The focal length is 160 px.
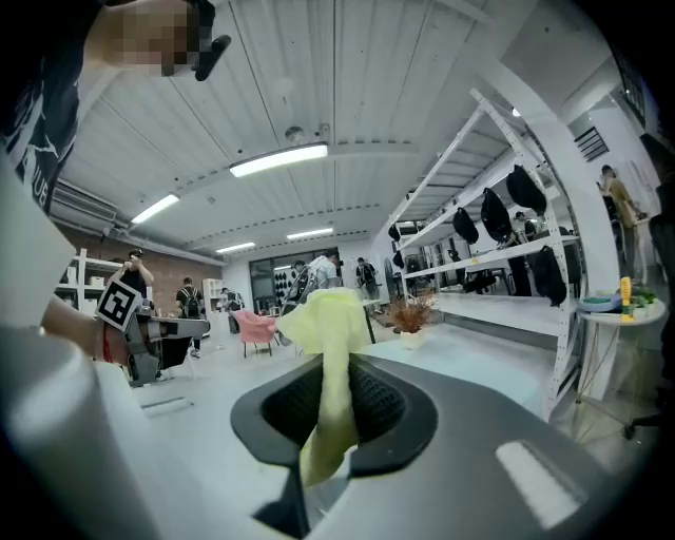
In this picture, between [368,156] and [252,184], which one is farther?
[252,184]

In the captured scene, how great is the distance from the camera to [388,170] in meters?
2.493

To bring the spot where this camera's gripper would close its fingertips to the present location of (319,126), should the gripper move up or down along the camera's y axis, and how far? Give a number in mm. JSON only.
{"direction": "up", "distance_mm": 1834}

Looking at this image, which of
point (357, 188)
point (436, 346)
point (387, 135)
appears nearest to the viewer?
point (436, 346)

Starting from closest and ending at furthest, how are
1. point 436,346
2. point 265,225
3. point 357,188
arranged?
point 436,346, point 357,188, point 265,225

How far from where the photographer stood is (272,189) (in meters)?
2.567

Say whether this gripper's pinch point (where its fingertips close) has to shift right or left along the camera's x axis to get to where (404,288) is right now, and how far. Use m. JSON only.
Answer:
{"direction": "right", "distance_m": 1.002}

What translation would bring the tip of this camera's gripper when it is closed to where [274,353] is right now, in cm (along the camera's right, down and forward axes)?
(-109.1, 141.0, 244.7)

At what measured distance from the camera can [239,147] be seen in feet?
5.053

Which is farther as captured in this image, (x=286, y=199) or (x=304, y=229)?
(x=304, y=229)

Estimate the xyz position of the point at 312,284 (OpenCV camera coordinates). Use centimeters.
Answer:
(-23.6, 12.2, 158.0)

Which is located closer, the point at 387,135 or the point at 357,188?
the point at 387,135

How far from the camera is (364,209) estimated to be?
378.9 centimetres

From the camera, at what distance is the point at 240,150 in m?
1.597

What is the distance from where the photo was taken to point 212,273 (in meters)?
4.703

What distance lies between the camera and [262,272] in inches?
184.39

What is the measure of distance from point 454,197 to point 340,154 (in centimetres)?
159.0

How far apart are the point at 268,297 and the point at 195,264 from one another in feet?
8.724

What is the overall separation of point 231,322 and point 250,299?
1087mm

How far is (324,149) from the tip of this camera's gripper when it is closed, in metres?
2.056

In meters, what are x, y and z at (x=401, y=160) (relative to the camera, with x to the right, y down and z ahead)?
(1.105, -1.891, 2.256)

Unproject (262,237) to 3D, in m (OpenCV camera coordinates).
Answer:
(-2.141, -0.994, 4.290)

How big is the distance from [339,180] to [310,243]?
8.080ft

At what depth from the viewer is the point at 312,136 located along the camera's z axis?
65.60 inches

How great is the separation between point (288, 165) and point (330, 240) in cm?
293.2

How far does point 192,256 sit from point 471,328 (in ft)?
21.634

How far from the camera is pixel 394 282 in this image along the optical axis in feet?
9.436
